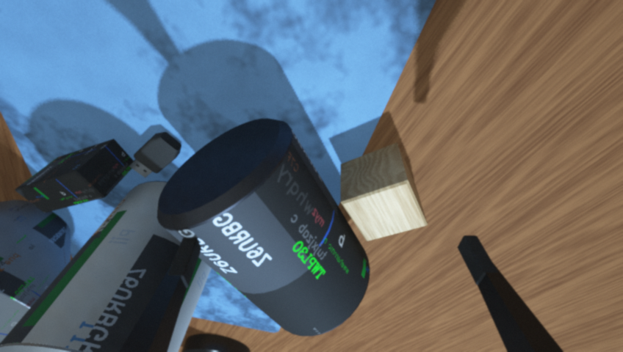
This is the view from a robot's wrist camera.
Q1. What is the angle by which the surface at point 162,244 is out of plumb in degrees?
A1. 0

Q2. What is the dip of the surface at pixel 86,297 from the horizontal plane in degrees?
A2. 90

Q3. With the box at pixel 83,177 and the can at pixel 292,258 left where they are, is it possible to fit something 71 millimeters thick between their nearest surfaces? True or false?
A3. False

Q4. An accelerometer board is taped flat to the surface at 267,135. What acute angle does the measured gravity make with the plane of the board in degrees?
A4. 0

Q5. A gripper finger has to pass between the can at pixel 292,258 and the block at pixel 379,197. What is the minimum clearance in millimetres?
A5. 4

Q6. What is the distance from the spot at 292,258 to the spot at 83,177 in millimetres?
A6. 124

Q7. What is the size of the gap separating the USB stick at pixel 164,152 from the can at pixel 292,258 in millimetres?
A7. 16

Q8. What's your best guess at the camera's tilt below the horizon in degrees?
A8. 50

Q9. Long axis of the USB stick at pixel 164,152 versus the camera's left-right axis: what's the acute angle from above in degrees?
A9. 39

